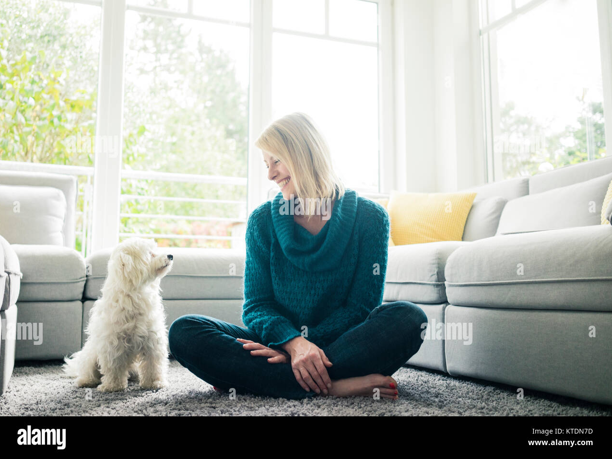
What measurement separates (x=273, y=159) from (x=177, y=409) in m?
0.76

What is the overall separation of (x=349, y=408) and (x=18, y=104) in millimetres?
3472

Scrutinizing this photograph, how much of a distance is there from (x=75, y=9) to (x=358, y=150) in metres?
2.29

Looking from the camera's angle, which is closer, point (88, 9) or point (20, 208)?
point (20, 208)

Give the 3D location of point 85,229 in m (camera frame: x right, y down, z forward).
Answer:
(-1.62, 0.00, 3.64)

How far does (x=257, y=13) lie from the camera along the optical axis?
149 inches

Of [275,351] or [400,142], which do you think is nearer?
[275,351]

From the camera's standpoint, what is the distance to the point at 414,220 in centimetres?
278

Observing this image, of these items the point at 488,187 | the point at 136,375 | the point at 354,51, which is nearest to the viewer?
the point at 136,375

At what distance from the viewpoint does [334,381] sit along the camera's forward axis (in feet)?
4.41

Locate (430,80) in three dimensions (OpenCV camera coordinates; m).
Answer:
(1.00, -1.19, 3.96)

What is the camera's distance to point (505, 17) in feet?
11.5

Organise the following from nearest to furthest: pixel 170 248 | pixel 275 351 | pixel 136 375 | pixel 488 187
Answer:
pixel 275 351
pixel 136 375
pixel 170 248
pixel 488 187

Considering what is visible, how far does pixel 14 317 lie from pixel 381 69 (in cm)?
328

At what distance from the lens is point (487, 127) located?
3.63 metres

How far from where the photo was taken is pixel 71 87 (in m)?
3.61

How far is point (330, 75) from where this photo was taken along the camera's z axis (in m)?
4.04

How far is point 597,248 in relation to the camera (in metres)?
1.23

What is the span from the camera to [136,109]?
4399mm

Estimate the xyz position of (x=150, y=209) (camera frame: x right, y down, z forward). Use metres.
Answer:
(-1.66, -0.21, 5.31)

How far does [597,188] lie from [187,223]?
545 centimetres

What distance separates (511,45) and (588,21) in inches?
25.9

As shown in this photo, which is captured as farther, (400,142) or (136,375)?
(400,142)
